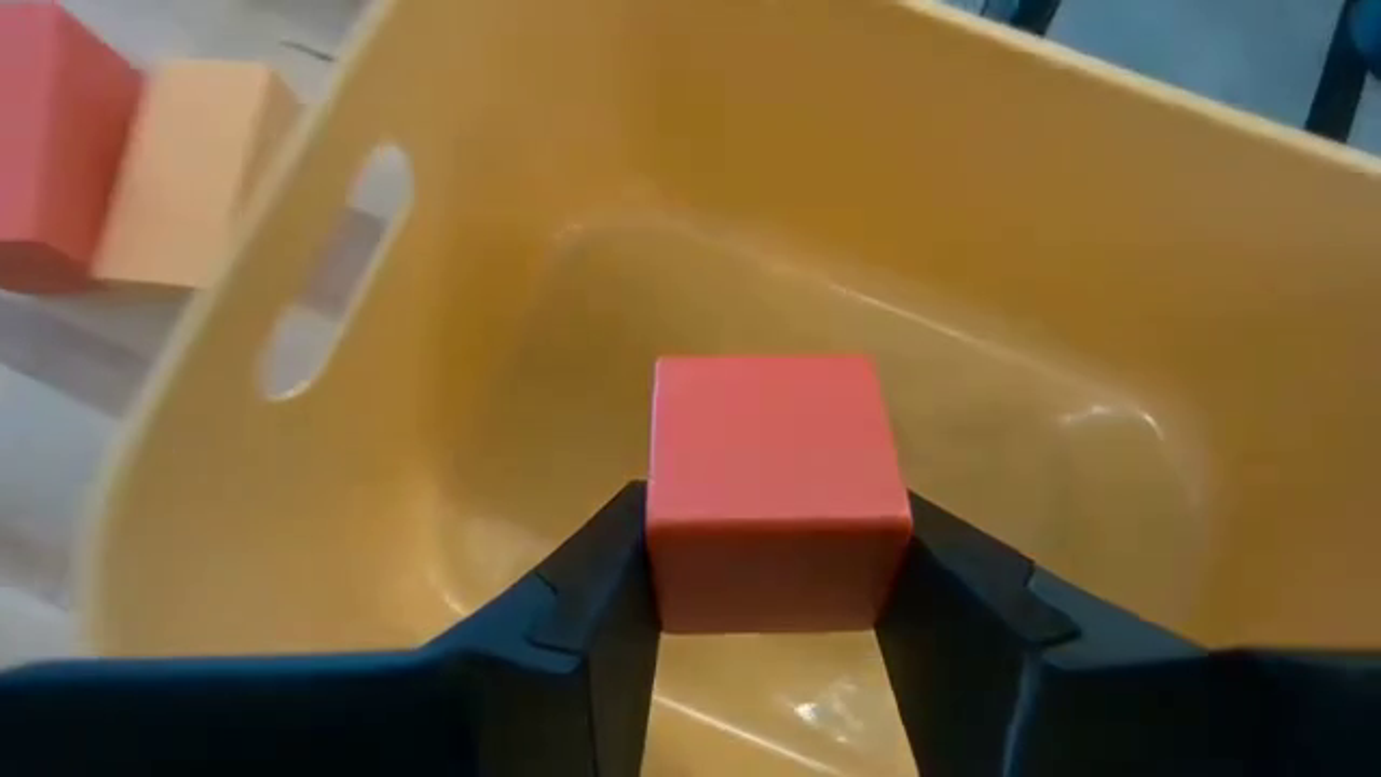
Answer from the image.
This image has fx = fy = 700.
<question>To switch this shot from landscape to portrait, suppose you rotate it a quarter turn to the right, clockwise. Would the orange block at (219, 108) then sit below or above the red block at (780, 514)? Return JSON.</question>
<answer>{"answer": "above"}</answer>
<question>If the orange block at (219, 108) is tapped gently on its right side as the camera sees it, so it shifts a bit, are the red block at (780, 514) and the orange block at (219, 108) further apart or closer together afterwards? Return JSON.</question>
<answer>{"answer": "further apart"}</answer>
<question>Would the red block at (780, 514) need a longer hook than the orange block at (219, 108) to pull it in to the camera? Return JSON.</question>
<answer>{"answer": "no"}</answer>
<question>If this photo were rotated 180 degrees, which would then sit nearer the top edge, the orange block at (219, 108) or the red block at (780, 514)? Return JSON.</question>
<answer>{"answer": "the red block"}</answer>
